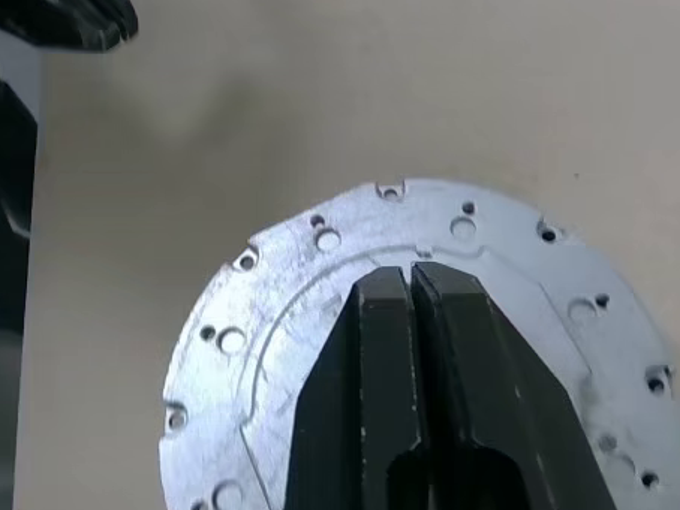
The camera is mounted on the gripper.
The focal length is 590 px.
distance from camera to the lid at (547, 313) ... 10 centimetres.
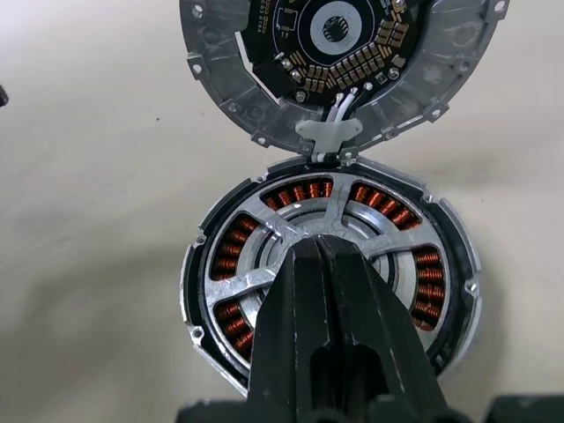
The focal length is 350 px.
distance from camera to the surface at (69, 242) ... 16 centimetres.
